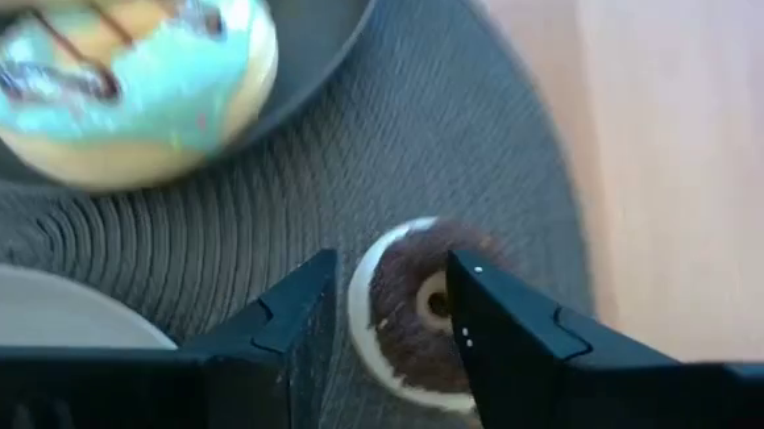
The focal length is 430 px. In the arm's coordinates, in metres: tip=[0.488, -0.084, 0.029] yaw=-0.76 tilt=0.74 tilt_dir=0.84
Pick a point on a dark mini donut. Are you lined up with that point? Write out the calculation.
Dark mini donut: at (411, 317)
Going straight down, the gripper lands at: (384, 274)
Error right in the picture ≈ 0.006 m
Error up in the picture ≈ -0.011 m
Picture right, in the arm's axes = (cos(yaw), sin(yaw)) = (cos(-0.76), sin(-0.76)) = (0.725, -0.689)
Picture up, in the arm's axes = (-sin(yaw), cos(yaw)) = (0.689, 0.725)
Move = error right * picture right + error up * picture up = 0.006 * (0.725, -0.689) + (-0.011) * (0.689, 0.725) = (-0.003, -0.012) m
New position = tip + move = (0.488, -0.084) + (-0.003, -0.012) = (0.485, -0.096) m
Length of the move = sqrt((-0.003)^2 + (-0.012)^2) = 0.012 m
Lined up (within 0.02 m)? 0.012 < 0.02, so yes
